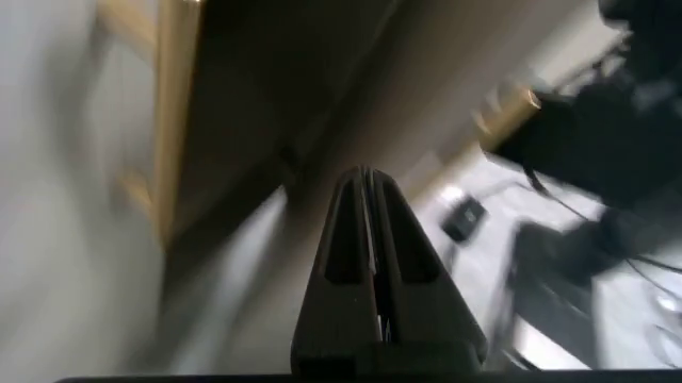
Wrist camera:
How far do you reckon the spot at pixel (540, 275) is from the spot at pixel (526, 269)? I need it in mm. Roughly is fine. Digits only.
19

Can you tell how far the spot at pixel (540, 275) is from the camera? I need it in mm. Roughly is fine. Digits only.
499

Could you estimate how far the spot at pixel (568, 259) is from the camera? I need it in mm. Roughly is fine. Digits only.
489

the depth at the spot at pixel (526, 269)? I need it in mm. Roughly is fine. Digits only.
509

